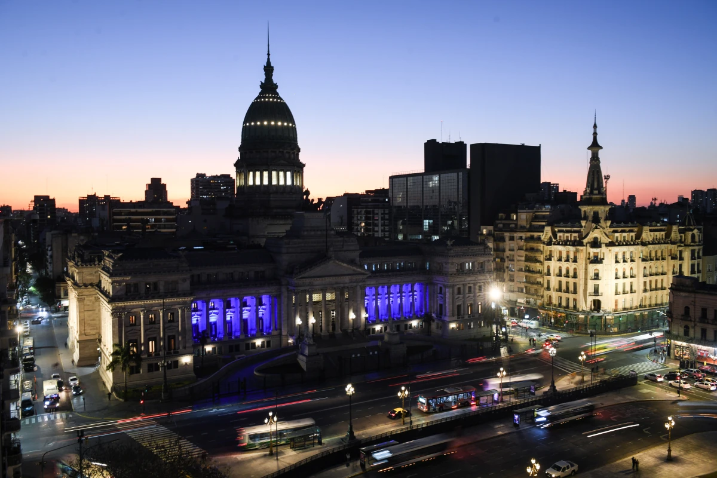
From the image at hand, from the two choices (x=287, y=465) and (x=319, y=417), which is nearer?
(x=287, y=465)

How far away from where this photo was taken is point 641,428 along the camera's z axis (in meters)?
74.0

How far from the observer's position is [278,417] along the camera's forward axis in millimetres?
77812

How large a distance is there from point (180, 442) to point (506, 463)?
33.2 m

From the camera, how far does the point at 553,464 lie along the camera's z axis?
62469mm

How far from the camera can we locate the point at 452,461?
65.2m

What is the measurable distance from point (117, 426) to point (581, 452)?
5045 cm

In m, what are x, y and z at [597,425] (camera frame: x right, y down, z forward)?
(27.07, 21.12, 75.25)

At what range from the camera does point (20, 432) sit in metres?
72.9

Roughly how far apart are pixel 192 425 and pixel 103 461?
2032 centimetres

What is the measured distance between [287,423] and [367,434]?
879 centimetres

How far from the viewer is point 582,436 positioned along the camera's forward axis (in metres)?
71.8

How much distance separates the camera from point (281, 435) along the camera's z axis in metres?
69.0

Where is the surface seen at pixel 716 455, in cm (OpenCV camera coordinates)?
(3575, 2165, 6650)

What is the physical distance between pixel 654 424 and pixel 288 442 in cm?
4118

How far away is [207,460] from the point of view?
58938 mm

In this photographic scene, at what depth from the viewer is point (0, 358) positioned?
45062 mm

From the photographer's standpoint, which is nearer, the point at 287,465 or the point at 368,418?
the point at 287,465

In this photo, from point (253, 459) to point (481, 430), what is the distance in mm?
25477

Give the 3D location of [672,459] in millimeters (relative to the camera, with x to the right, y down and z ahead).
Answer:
(30919, 21741, 65500)
